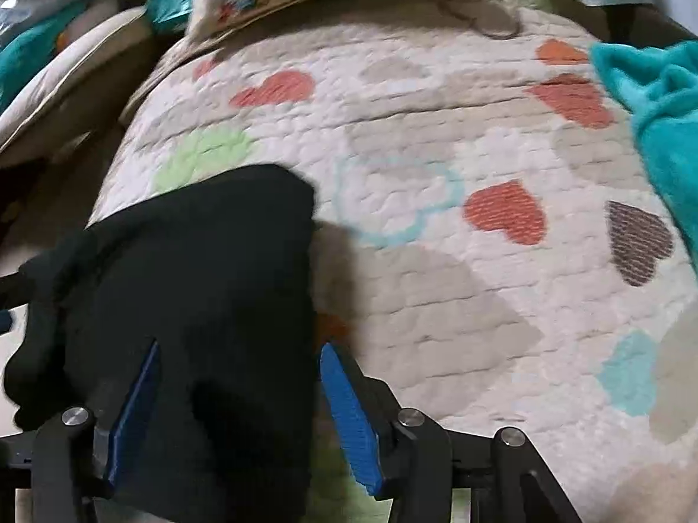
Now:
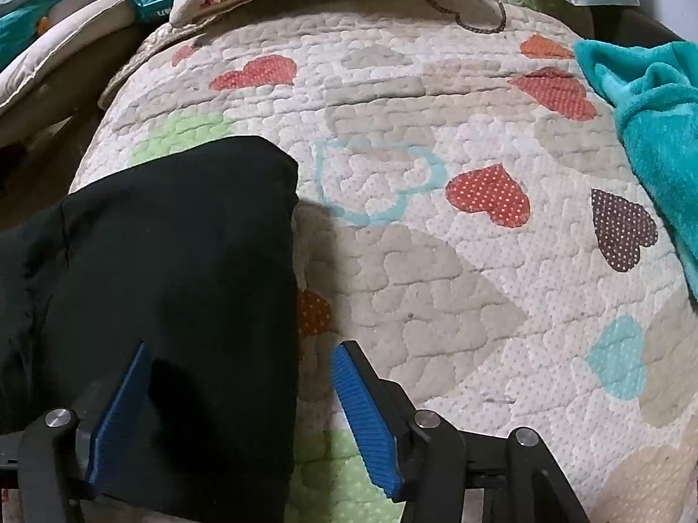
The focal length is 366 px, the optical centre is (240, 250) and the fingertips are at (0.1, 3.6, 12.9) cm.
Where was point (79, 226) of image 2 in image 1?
[108, 254]
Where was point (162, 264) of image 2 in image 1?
[189, 291]
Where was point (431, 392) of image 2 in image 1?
[444, 411]
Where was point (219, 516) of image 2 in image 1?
out of view
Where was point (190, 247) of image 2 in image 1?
[215, 275]
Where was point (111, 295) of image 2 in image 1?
[140, 319]
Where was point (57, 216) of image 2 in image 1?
[88, 244]
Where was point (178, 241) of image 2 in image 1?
[203, 268]
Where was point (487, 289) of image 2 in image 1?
[502, 308]
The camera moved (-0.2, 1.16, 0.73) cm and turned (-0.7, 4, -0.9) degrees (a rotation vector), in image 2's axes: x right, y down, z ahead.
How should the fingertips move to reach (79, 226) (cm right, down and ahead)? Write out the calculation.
In image 1: (108, 254)
Lens distortion: too large to triangulate
Depth by eye ≈ 18.5 cm
Right of the camera ≈ -8.8 cm
Down from the camera ≈ -1.3 cm
Offset = (right, down, depth) - fingertips = (-8.8, -1.3, 18.5) - (0.1, 3.6, 12.9) = (-8.9, -4.9, 5.6) cm
Between the fingers? no
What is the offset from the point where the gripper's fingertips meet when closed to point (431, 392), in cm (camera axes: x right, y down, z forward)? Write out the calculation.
In image 1: (444, 411)
Lens distortion: too large to triangulate
Depth by eye ≈ 14.9 cm
Right of the camera ≈ 9.2 cm
Down from the camera ≈ 6.8 cm
Offset = (right, down, depth) - fingertips = (9.2, 6.8, 14.9) - (0.1, 3.6, 12.9) = (9.1, 3.2, 2.0) cm
Between the fingers? no
